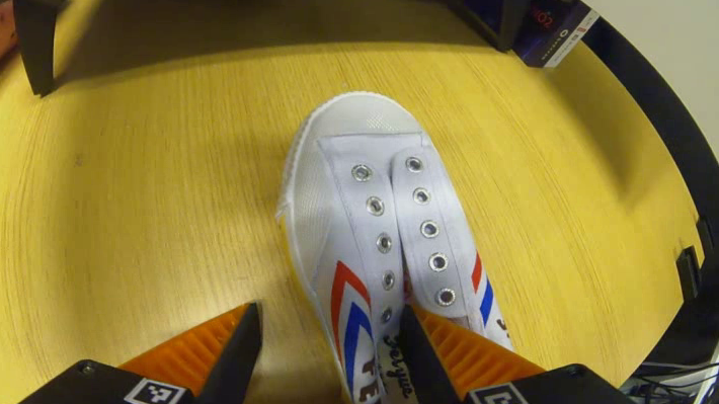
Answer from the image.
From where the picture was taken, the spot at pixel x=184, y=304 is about 0.14 meters away.
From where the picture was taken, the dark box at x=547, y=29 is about 0.28 meters away.
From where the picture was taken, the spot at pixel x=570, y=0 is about 0.22 meters away.
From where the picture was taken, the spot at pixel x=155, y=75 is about 0.19 meters away.
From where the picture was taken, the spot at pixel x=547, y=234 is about 0.22 meters away.
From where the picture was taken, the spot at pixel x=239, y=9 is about 0.24 meters away.
